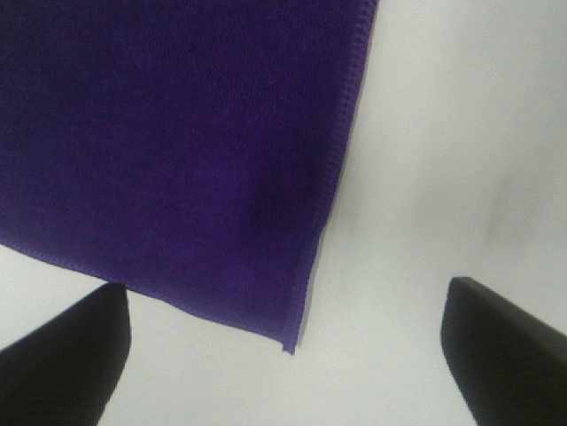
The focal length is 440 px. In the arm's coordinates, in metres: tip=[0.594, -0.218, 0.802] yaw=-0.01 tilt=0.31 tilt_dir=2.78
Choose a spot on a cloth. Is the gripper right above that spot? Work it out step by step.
Cloth: pixel (174, 130)
Going straight down, the gripper lands at: (321, 244)
Gap right in the picture ≈ -0.059 m
Gap up in the picture ≈ 0.041 m
Picture right, in the arm's axes = (cos(yaw), sin(yaw)) = (cos(-0.01), sin(-0.01)) = (1.000, -0.010)
Picture up, in the arm's axes = (-sin(yaw), cos(yaw)) = (0.010, 1.000)
Move = gap right * picture right + gap up * picture up = -0.059 * (1.000, -0.010) + 0.041 * (0.010, 1.000) = (-0.059, 0.042) m
New position = tip + move = (0.594, -0.218) + (-0.059, 0.042) = (0.535, -0.176) m
Length of the move = sqrt((-0.059)^2 + 0.042^2) = 0.072 m
Lined up (within 0.02 m)? 0.072 >= 0.02, so no
